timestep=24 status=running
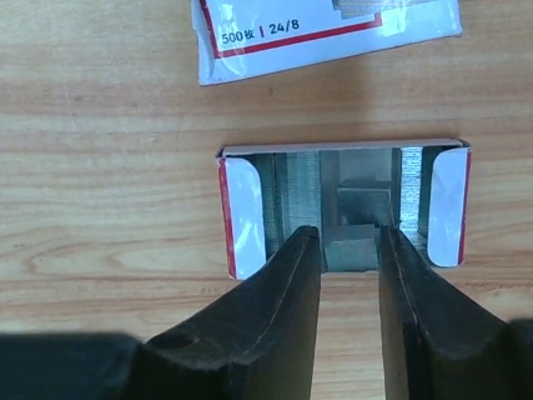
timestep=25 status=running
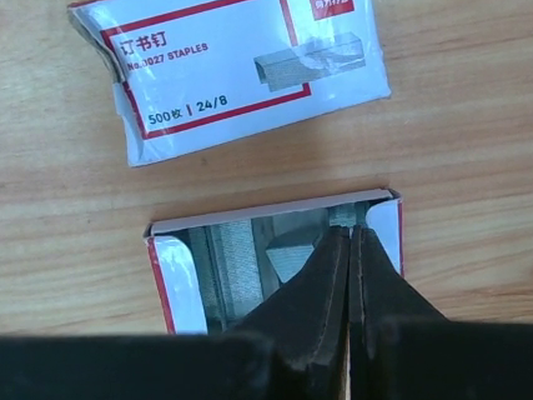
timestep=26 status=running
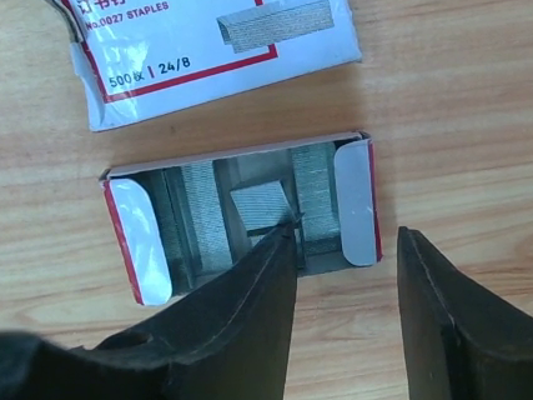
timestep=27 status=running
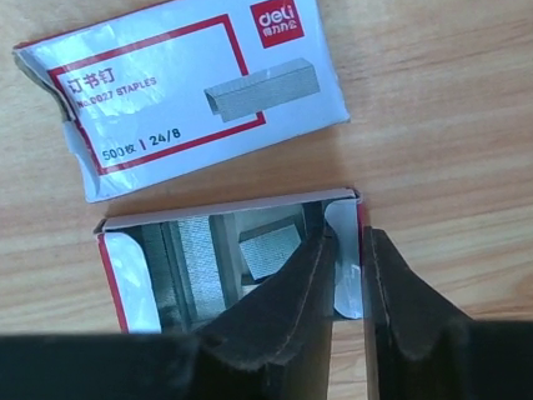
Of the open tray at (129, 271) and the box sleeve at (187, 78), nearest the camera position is the box sleeve.
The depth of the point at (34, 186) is 149 mm.
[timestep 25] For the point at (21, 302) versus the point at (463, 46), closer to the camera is the point at (463, 46).
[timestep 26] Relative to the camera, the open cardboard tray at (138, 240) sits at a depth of 146 mm.
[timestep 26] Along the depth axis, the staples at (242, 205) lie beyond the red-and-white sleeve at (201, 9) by 25 mm.
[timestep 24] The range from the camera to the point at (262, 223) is 152 mm.
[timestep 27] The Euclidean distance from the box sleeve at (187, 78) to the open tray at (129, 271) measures 55 mm.
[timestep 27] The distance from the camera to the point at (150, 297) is 151 mm.
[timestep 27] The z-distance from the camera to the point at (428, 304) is 88 mm.
